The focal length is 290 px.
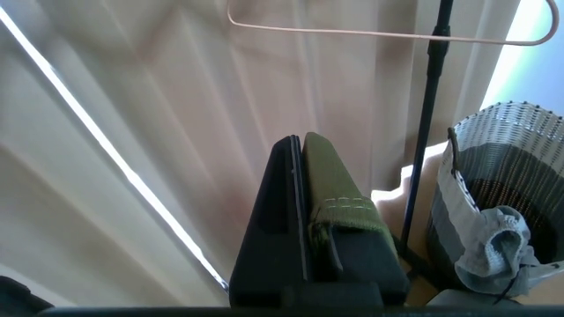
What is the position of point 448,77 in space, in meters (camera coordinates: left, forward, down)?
(-0.594, 0.999, -0.291)

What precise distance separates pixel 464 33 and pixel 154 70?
955mm

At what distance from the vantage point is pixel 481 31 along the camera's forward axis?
3.216 ft

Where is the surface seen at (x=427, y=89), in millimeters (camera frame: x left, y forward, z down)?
(-302, 579, -143)

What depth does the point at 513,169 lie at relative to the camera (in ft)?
3.079

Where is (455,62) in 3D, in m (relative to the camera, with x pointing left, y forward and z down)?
(-0.607, 0.979, -0.333)

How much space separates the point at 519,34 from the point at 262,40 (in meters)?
1.116

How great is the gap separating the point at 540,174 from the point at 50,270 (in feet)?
4.108

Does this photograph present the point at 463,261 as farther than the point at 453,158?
No

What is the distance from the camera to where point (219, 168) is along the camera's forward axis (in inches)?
25.31

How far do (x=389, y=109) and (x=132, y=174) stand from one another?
73.1cm

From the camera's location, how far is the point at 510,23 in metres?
1.070

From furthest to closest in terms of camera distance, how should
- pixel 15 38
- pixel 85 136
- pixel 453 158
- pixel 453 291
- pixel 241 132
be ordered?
pixel 453 291, pixel 453 158, pixel 241 132, pixel 85 136, pixel 15 38

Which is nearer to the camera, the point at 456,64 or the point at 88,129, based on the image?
the point at 88,129

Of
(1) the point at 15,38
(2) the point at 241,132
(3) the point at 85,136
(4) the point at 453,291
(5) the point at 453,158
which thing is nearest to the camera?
(1) the point at 15,38

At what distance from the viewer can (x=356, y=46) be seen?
26.51 inches

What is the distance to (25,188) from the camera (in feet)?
1.471

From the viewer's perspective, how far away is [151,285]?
2.445ft

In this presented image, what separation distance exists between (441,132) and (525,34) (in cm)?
44.7

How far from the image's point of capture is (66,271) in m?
0.538

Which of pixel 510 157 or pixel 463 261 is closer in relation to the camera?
pixel 463 261

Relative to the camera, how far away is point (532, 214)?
903mm

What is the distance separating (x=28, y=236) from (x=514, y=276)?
2.780 feet
